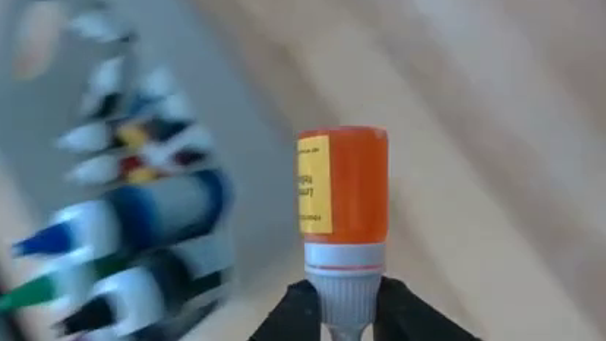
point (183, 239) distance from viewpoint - 24.3 cm
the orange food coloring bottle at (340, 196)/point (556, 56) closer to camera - the orange food coloring bottle at (340, 196)
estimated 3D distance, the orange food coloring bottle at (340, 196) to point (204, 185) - 17.9 cm
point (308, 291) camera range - 9.6 cm
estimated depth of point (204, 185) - 26.0 cm
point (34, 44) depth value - 28.6 cm
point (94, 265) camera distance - 21.1 cm
